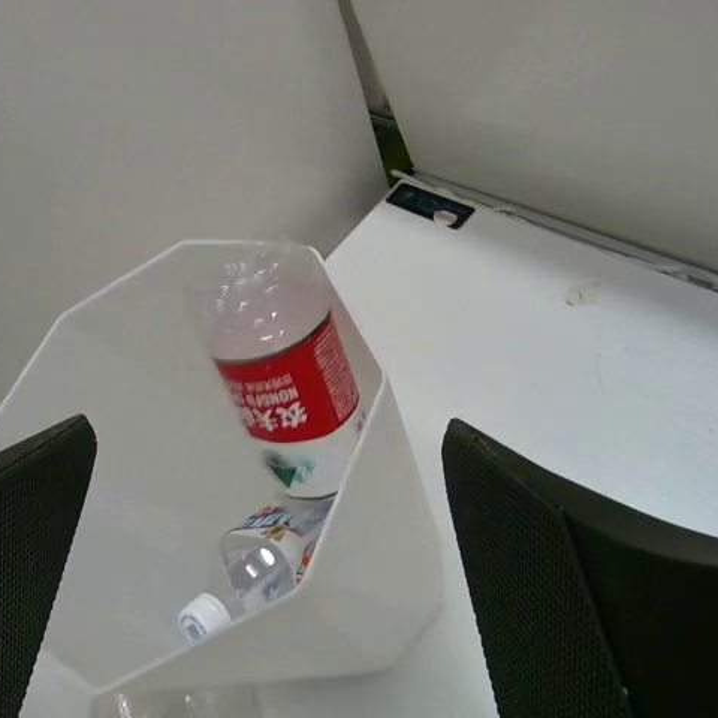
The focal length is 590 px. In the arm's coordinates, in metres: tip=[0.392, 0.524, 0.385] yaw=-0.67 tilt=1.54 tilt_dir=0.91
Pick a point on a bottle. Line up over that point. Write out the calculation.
Bottle: at (265, 314)
Spot straight below the gripper: (484, 672)
Error right in the image ≈ -0.051 m
Error up in the image ≈ 0.140 m
Image right, in the arm's axes = (cos(yaw), sin(yaw)) = (cos(-0.67), sin(-0.67)) = (0.784, -0.621)
Image up, in the arm's axes = (-sin(yaw), cos(yaw)) = (0.621, 0.784)
Move = error right × image right + error up × image up = -0.051 × (0.784, -0.621) + 0.140 × (0.621, 0.784) = (0.047, 0.141) m
New position = tip + move = (0.392, 0.524) + (0.047, 0.141) = (0.439, 0.665) m
Length of the move = √(0.047² + 0.141²) = 0.149 m
Already lined up (within 0.02 m)? 0.149 ≥ 0.02, so no
